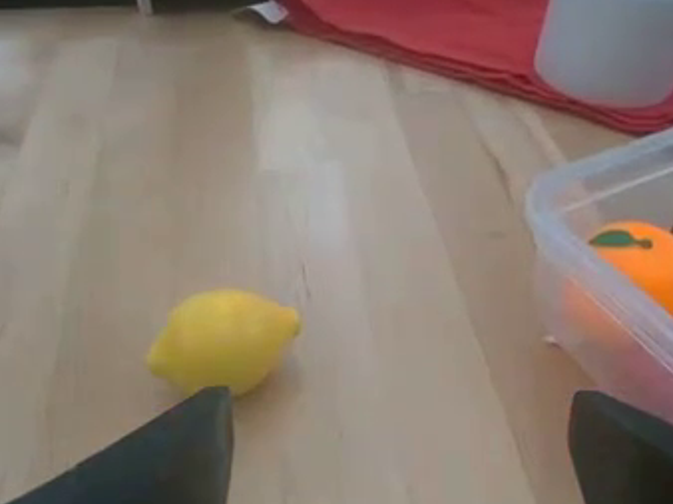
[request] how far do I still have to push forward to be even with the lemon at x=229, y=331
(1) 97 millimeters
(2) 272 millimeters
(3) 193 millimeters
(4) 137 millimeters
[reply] 4
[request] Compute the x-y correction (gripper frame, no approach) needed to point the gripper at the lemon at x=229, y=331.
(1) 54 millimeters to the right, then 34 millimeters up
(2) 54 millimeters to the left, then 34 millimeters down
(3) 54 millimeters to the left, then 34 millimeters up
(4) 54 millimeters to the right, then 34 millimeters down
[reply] 2
